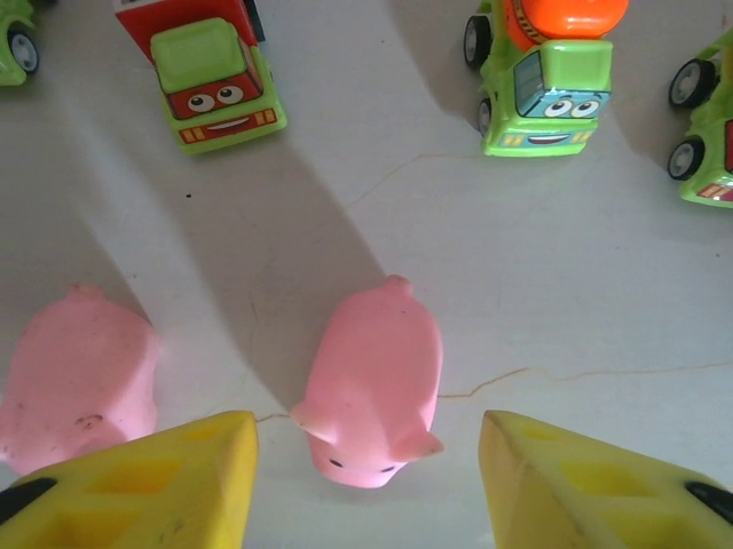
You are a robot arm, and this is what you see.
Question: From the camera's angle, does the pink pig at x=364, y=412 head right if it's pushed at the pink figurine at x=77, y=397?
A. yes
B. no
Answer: B.

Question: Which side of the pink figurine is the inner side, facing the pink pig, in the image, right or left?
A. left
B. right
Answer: B.

